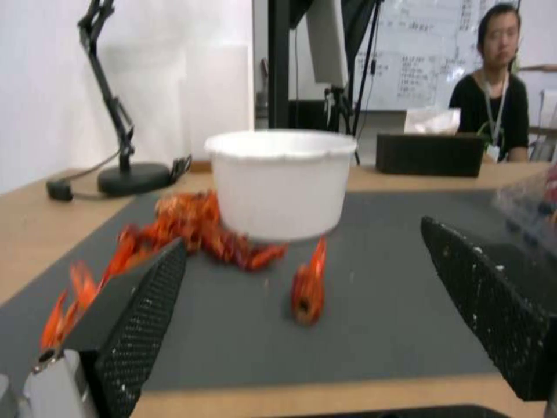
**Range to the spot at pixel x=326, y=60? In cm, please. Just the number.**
135.4

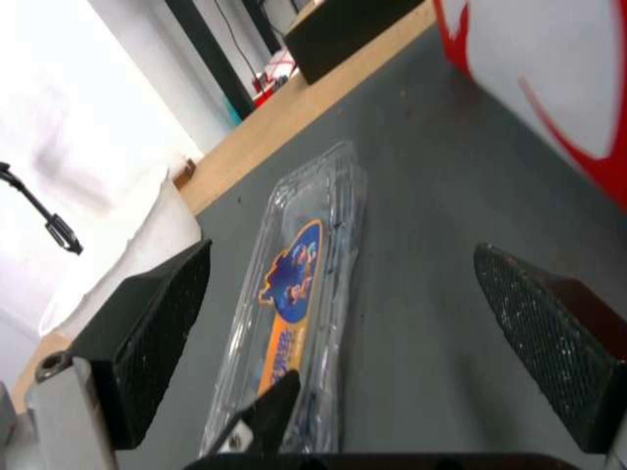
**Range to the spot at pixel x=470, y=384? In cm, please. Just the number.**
16.1

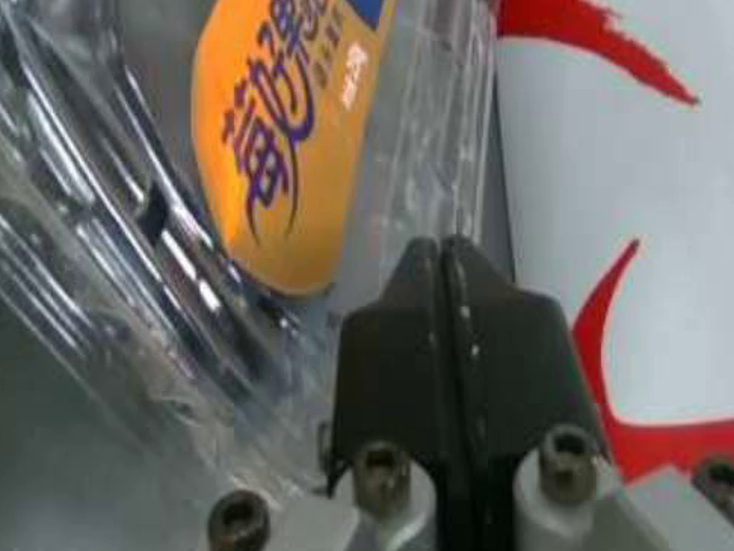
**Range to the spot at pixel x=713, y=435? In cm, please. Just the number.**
25.3

